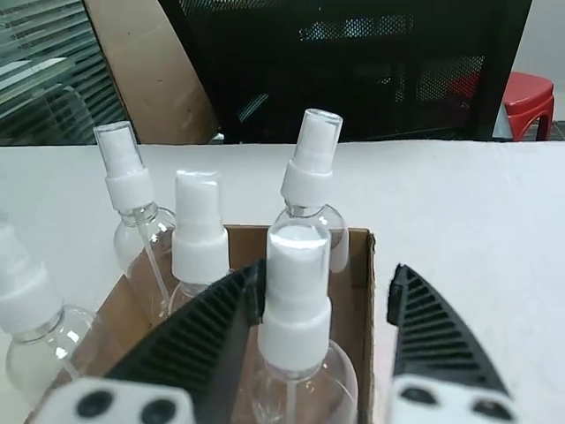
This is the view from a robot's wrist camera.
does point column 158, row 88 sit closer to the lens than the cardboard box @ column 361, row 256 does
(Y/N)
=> N
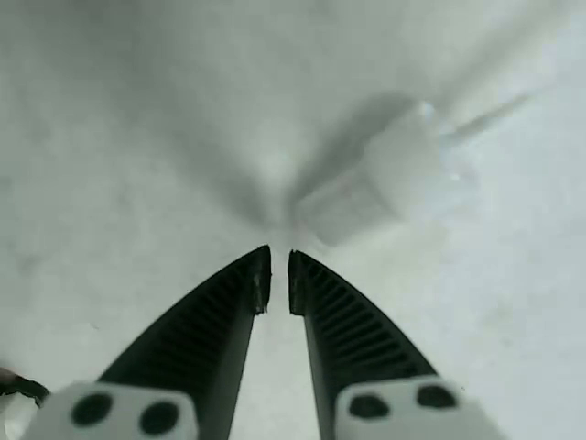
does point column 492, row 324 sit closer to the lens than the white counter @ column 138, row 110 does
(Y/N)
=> N
